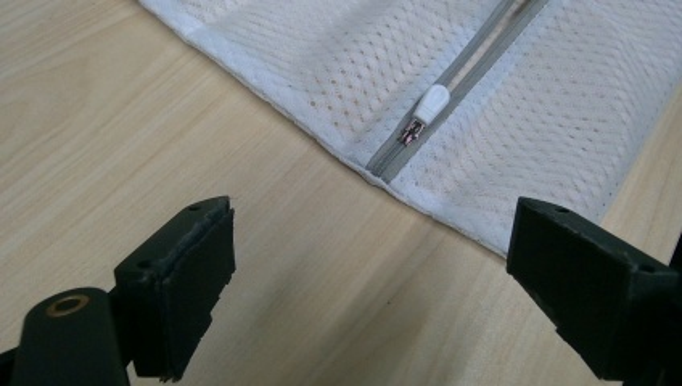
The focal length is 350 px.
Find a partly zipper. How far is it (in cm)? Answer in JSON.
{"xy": [399, 148], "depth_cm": 15.3}
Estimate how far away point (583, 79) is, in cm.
17.5
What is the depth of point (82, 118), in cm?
15.1
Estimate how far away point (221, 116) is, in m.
0.156
